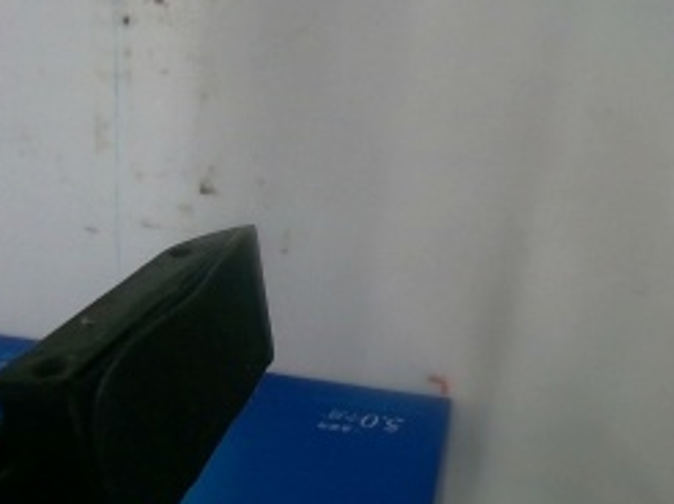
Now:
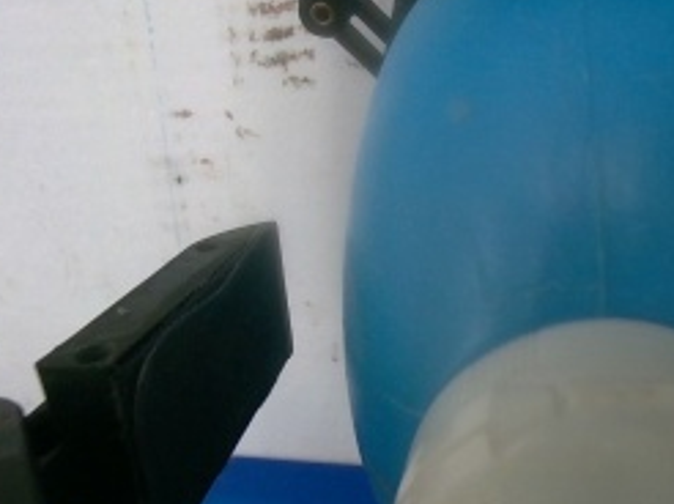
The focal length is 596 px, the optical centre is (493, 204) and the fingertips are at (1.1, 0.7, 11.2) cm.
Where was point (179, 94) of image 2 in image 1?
out of view
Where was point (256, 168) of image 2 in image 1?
[218, 16]
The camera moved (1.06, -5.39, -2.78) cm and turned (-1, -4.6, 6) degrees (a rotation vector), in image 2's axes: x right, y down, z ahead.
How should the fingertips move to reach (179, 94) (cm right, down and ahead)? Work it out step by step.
Same point in image 1: out of view, so can't triangulate
Depth ≈ 27.4 cm
Right of the camera ≈ -14.6 cm
Down from the camera ≈ -5.1 cm
Offset = (right, down, depth) − fingertips = (-14.6, -5.1, 27.4) − (1.1, 0.7, 11.2) = (-15.7, -5.8, 16.2) cm
Between the fingers? no
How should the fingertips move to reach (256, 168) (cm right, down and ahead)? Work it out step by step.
Same point in image 1: (218, 16)
Lens distortion: small
Without the rotation = (218, 16) rotated by (1, 4.6, -6) degrees = (255, 38)
Disparity in y = 38 − 168 = -130 px
Pixels from centre = 38 − 204 = -166 px
Depth = (focal length × move down − pixels from centre × move ahead) / disparity = (596 × (-5.39) − (-166) × (-2.78)) / (-130) = (-3212.44 − 461.48) / (-130) = -3673.92 / (-130) = 28.3 cm
Right of the camera = (x − centre x) × depth / focal length = (256 − 493) × 28.3 / 596 = -11.3 cm
Down from the camera = (y − centre y) × depth / focal length = (168 − 204) × 28.3 / 596 = -1.7 cm
Offset = (right, down, depth) − fingertips = (-11.3, -1.7, 28.3) − (1.1, 0.7, 11.2) = (-12.4, -2.4, 17.1) cm
Between the fingers? no
